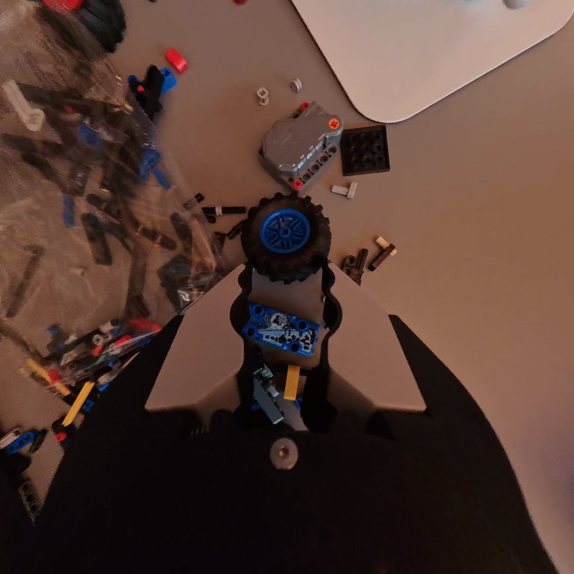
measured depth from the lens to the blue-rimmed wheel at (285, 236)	146 mm
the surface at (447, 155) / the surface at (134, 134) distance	214 mm
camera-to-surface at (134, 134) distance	159 mm
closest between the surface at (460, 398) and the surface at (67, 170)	The surface at (460, 398)
